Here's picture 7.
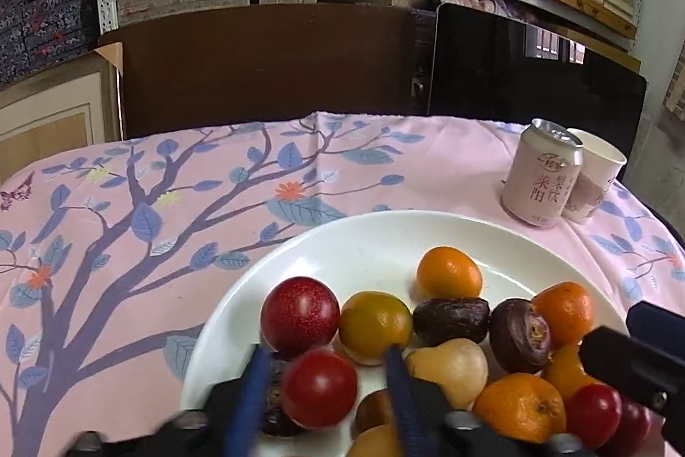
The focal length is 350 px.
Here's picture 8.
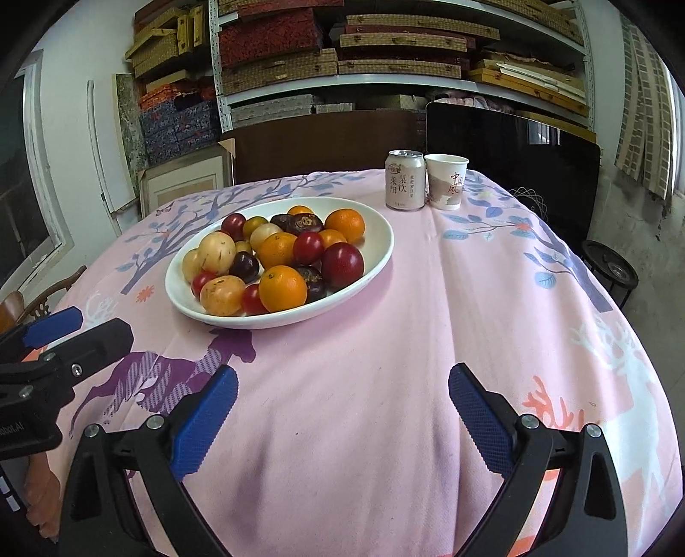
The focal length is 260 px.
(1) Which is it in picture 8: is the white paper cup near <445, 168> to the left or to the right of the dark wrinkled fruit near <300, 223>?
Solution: Right.
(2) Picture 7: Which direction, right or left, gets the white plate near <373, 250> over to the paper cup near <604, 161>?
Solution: Right.
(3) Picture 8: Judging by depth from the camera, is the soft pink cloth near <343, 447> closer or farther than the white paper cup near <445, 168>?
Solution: Closer.
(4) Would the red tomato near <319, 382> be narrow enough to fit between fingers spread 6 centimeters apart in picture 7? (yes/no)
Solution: Yes.
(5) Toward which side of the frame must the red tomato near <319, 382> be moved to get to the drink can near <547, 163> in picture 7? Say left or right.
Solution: Right.
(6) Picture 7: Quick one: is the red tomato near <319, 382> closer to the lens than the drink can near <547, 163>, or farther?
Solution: Closer.
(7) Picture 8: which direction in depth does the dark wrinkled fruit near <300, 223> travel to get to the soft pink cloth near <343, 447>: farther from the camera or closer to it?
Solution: Closer.
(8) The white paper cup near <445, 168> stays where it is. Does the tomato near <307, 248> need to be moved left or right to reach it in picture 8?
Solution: Right.
